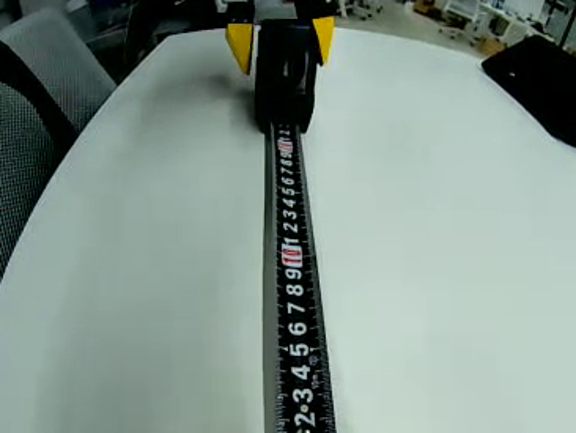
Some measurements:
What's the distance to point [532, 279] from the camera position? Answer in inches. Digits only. 6.9
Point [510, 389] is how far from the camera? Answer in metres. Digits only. 0.127
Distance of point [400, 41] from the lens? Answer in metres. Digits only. 0.496
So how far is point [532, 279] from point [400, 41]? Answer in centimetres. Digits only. 47.0
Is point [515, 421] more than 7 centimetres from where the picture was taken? Yes.
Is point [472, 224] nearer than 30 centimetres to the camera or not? Yes.
